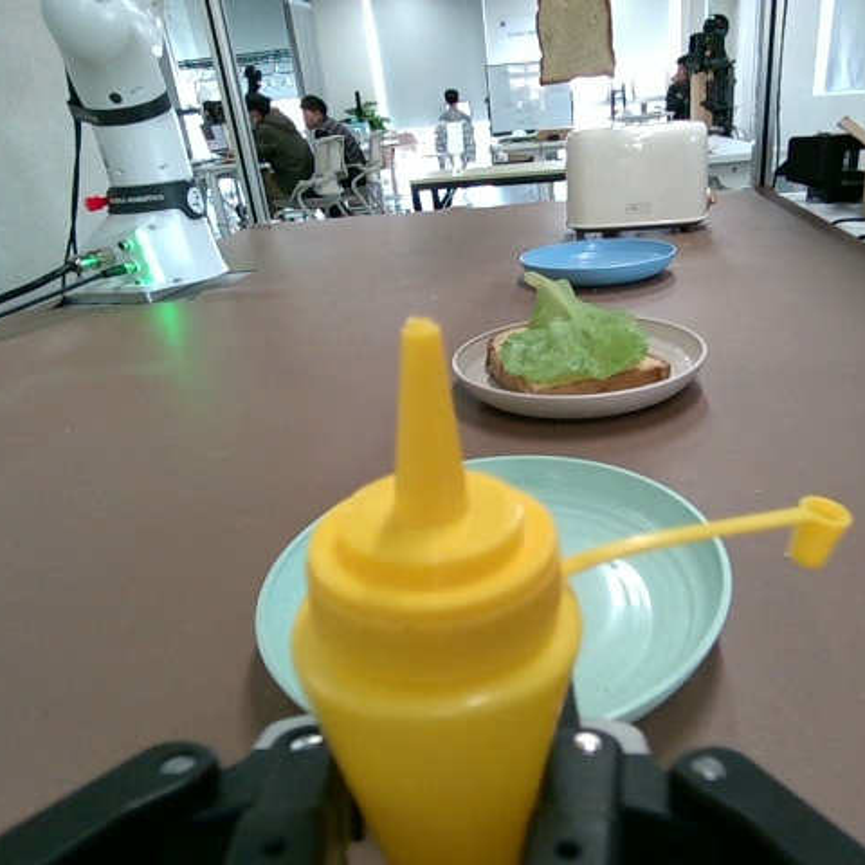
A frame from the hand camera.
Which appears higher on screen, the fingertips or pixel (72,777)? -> The fingertips.
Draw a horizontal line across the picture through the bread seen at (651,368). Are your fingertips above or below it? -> Below.
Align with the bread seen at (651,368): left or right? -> Right.
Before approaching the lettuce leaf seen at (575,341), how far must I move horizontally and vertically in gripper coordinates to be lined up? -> Right by 6.0 cm, then up by 8.8 cm.
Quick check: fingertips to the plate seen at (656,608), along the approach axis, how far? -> 12.2 cm.
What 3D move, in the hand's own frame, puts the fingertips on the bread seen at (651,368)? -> Right by 11.5 cm, then up by 6.8 cm, then forward by 36.1 cm.
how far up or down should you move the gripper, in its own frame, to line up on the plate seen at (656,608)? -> Down by 2.6 cm.
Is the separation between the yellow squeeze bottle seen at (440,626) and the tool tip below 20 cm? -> Yep.
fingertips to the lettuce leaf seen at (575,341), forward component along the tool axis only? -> 37.0 cm.
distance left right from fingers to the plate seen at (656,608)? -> Right by 7.1 cm.
